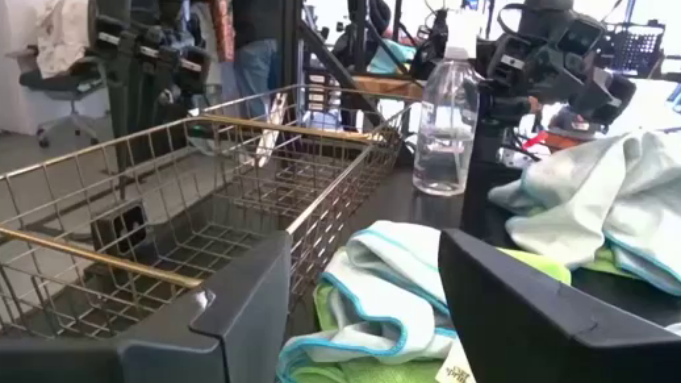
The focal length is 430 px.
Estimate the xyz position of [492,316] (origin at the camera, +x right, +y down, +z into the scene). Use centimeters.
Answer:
(2.9, 2.3, 8.1)

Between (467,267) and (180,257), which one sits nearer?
(467,267)

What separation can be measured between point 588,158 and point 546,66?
0.411 ft

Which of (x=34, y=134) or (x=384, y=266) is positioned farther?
(x=34, y=134)

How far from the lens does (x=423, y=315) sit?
29.8cm

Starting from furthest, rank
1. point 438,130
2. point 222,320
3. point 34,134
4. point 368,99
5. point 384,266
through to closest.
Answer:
1. point 34,134
2. point 368,99
3. point 438,130
4. point 384,266
5. point 222,320

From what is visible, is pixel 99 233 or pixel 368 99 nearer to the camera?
pixel 99 233

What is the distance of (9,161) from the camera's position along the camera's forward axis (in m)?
3.192

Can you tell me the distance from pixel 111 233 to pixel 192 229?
98 mm

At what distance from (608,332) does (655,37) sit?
4942 mm

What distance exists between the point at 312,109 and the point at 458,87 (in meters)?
0.328

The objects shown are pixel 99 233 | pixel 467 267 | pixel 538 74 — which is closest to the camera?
pixel 467 267

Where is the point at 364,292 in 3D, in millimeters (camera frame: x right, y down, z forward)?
(17, 72, 308)

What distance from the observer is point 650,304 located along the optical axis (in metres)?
0.405

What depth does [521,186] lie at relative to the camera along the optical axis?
551 mm

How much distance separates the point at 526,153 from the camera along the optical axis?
0.737 metres

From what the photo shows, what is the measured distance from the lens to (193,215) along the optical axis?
21.06 inches

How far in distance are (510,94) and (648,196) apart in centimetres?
26.6

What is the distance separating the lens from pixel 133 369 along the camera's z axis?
0.036 metres

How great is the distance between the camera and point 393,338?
275mm

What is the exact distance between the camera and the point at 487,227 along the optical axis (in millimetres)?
542

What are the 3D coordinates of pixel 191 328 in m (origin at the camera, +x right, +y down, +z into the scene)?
(-0.021, 0.019, 0.060)

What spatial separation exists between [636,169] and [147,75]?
2.455 ft
